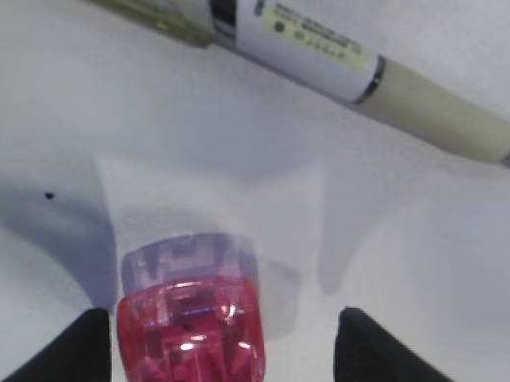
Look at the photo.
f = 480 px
Could you work out the full three-part move from my fingertips to the pen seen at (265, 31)?
[a] 1 cm right, 7 cm down, 0 cm forward
[b] 1 cm right, 7 cm up, 0 cm forward
[b] 1 cm right, 7 cm up, 0 cm forward

For this image, determine the depth of the pink pencil sharpener.
[a] 12 cm
[b] 19 cm
[c] 5 cm
[d] 8 cm
[a] 12 cm

